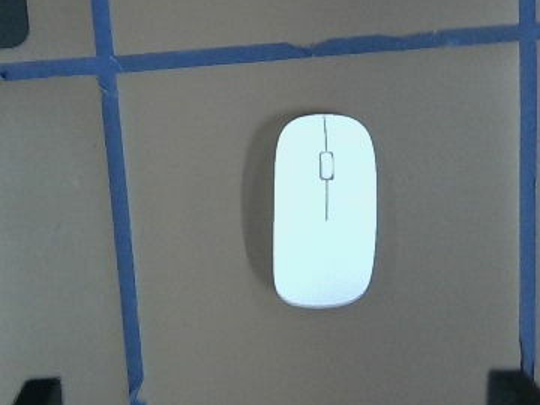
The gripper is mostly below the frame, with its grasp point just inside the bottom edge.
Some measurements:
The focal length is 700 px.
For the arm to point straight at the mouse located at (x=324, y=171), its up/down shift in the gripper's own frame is 1.4 cm up.
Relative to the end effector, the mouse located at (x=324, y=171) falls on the right.
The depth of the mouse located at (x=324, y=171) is 38.7 cm.
